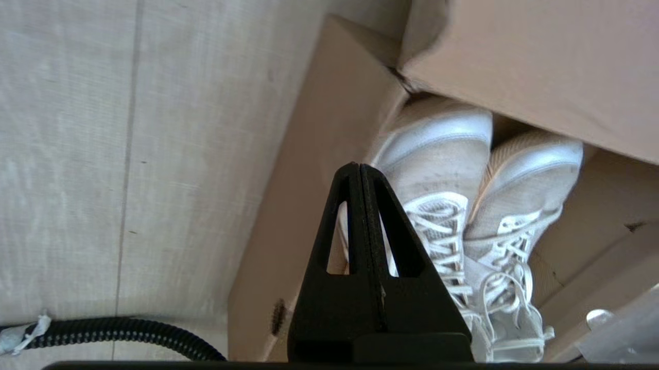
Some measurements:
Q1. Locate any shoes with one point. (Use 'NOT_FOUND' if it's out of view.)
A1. (463,205)

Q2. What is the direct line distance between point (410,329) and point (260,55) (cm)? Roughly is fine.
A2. 22 centimeters

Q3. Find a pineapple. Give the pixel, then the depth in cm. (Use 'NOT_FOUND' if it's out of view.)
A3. NOT_FOUND

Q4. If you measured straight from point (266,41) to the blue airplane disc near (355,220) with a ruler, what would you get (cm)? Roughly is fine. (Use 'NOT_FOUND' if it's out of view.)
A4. NOT_FOUND

